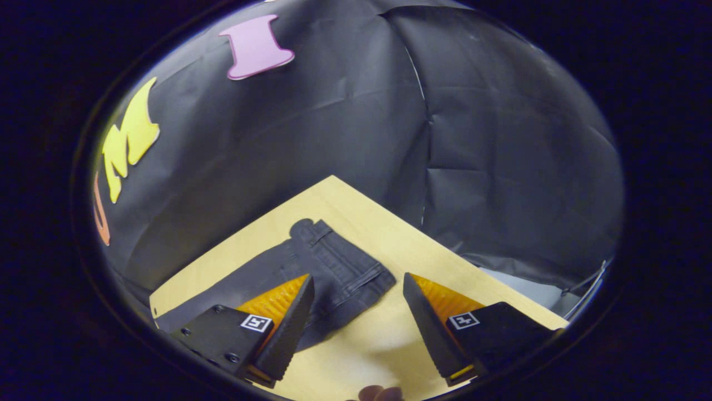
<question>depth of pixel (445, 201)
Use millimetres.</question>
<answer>690 millimetres.</answer>
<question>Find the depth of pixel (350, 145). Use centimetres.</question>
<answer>46.9 centimetres.</answer>
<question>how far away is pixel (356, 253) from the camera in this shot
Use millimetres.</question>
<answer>219 millimetres.</answer>
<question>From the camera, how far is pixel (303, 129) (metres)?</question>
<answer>0.393 metres.</answer>
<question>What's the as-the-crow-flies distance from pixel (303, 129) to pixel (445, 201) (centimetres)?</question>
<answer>61.9 centimetres.</answer>
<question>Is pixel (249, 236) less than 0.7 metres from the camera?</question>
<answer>Yes.</answer>
